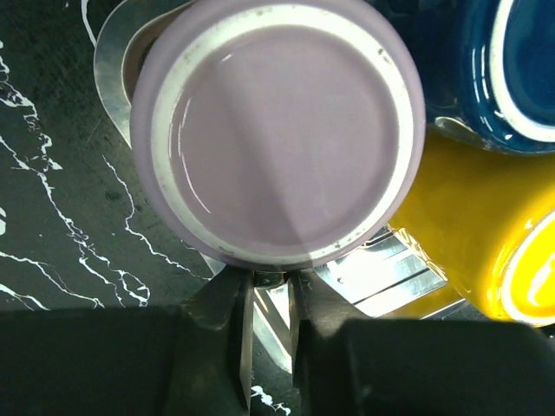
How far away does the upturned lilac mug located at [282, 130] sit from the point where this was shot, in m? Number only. 0.091
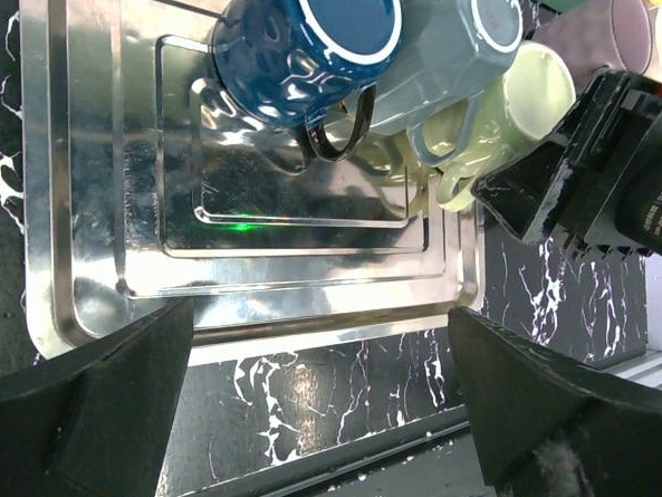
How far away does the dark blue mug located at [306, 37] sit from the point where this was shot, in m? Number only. 0.216
